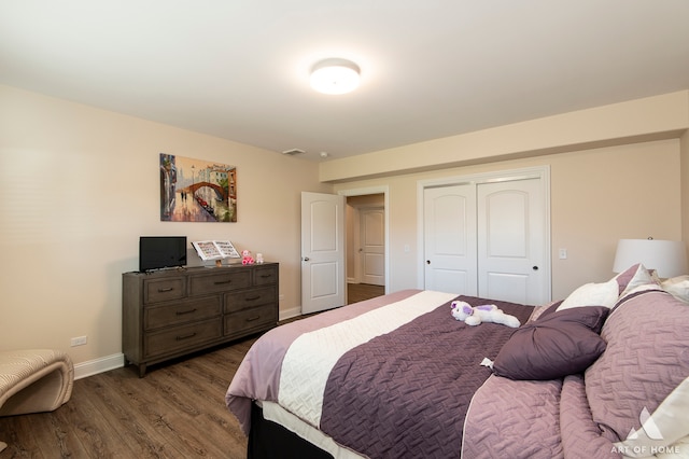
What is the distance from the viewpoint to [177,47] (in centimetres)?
198

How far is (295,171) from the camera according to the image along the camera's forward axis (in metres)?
4.84

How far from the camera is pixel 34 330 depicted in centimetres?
262

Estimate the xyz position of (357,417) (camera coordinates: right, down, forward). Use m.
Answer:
(0.06, 0.78, 1.29)

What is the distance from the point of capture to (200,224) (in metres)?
3.69

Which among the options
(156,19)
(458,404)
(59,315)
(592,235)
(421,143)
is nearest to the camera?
(458,404)

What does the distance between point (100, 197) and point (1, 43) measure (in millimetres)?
1340

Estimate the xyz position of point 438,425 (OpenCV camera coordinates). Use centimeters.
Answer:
(33, 69, 109)

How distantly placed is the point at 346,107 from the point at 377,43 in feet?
3.24

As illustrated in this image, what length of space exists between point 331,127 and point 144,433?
308cm

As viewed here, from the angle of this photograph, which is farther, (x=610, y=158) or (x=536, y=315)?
(x=610, y=158)

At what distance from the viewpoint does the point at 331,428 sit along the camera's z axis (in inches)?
53.1

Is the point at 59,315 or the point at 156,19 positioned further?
the point at 59,315

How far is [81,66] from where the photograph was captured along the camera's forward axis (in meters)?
2.20

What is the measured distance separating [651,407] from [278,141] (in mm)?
3915

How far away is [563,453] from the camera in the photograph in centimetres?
87

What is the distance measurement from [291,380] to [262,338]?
345mm

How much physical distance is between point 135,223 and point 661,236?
16.8 ft

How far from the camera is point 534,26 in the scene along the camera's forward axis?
179 cm

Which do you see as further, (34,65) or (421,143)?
(421,143)

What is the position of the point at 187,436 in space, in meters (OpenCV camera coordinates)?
(-1.00, 1.33, 1.99)

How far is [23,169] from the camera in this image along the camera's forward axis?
256 centimetres

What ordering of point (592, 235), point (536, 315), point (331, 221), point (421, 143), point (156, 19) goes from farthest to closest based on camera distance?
1. point (331, 221)
2. point (421, 143)
3. point (592, 235)
4. point (536, 315)
5. point (156, 19)
